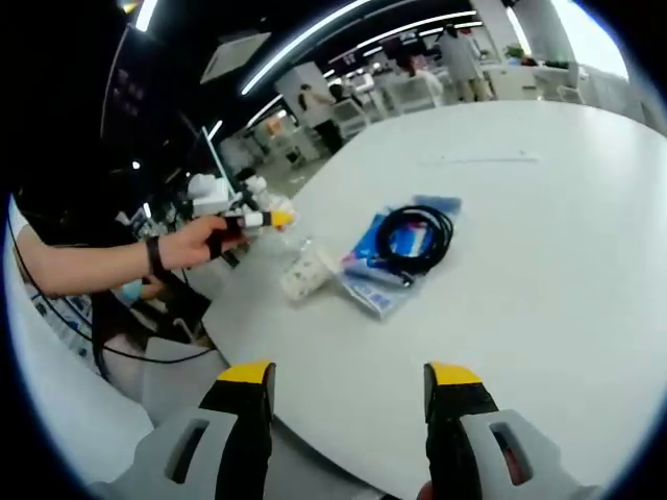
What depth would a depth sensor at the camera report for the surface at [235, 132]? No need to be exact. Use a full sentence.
By my estimate, the surface at [235, 132] is 3913 mm from the camera.
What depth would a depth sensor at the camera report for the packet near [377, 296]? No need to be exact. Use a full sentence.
By my estimate, the packet near [377, 296] is 277 mm from the camera.
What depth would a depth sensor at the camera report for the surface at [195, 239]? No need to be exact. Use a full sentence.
By my estimate, the surface at [195, 239] is 285 mm from the camera.
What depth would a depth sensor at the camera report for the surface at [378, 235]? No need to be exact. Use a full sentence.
By my estimate, the surface at [378, 235] is 311 mm from the camera.
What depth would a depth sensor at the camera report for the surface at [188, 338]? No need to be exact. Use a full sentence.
By my estimate, the surface at [188, 338] is 1101 mm from the camera.
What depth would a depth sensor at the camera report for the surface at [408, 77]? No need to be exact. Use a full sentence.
By my estimate, the surface at [408, 77] is 1638 mm from the camera.
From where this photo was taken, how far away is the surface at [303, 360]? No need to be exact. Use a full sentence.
The surface at [303, 360] lies at roughly 277 mm from the camera.
